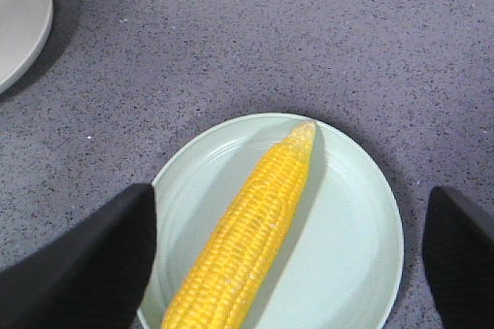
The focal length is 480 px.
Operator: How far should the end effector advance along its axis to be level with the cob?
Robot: 13.6 centimetres.
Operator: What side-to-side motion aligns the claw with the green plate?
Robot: 2.6 centimetres to the right.
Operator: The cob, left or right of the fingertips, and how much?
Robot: 5.2 centimetres to the left.
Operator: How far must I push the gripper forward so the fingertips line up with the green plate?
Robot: 16.9 centimetres.
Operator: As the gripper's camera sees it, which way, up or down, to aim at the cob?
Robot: Down.
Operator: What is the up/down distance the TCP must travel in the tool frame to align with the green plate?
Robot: 18.2 centimetres down.
